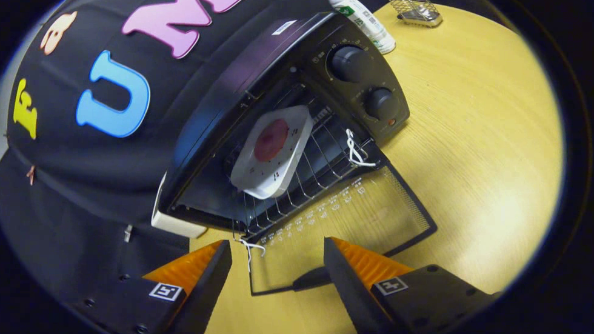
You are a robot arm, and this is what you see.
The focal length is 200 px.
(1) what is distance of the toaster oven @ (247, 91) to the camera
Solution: 6 inches
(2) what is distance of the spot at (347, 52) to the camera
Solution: 5 inches
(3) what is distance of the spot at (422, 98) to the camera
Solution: 9 inches
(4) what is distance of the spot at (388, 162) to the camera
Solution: 8 inches
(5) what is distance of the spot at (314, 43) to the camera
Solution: 5 inches
